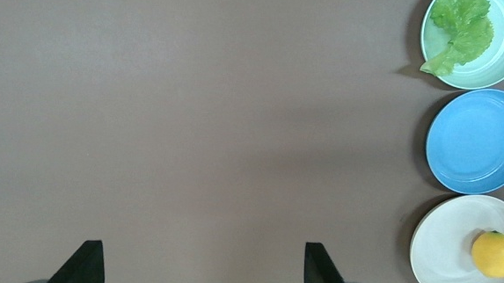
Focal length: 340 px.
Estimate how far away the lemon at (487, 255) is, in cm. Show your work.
True size ≈ 8.2 cm
Edges: (487, 232), (487, 276)
Size in pixels = 276 − 232 = 44 px
Depth = focal length × true size ÷ size in pixels = 340 × 8.2 ÷ 44 = 63.4 cm
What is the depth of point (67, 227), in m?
0.657
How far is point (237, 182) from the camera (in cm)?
64.8
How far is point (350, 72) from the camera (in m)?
0.615
